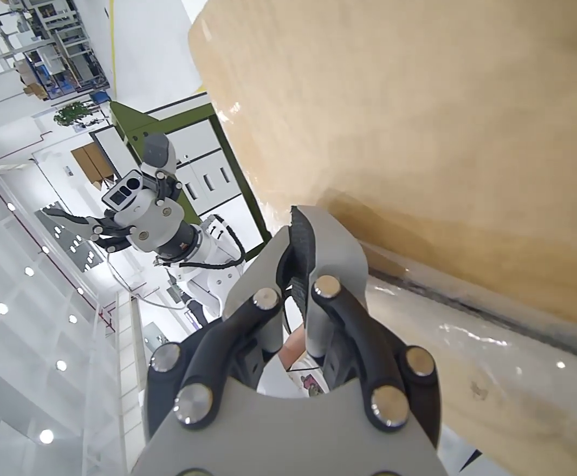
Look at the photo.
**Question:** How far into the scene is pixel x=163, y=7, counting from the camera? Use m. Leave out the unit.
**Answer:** 1.796

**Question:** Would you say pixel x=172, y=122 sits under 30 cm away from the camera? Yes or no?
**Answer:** no

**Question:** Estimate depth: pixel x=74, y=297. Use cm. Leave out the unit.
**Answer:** 593.3

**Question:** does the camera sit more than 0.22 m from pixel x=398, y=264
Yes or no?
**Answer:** no

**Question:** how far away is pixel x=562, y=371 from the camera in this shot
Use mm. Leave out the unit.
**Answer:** 63

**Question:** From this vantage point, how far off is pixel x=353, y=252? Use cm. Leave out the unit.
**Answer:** 9.2

